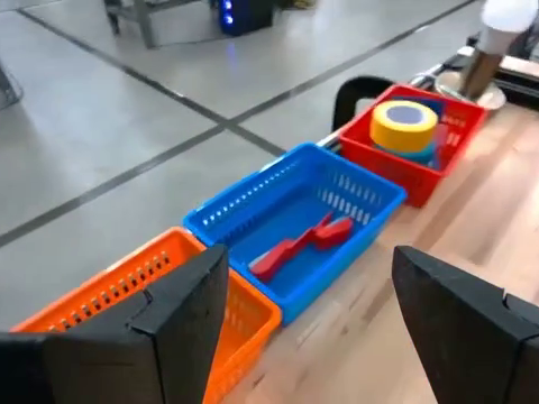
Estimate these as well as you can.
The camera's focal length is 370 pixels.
Prompt: Going by the picture, should the yellow tape roll be shifted right or left to make it less off-centre?
A) left
B) right
Response: A)

Prompt: On which side should I place a label so it sits over the yellow tape roll, right or left?
A) left
B) right
Response: B)

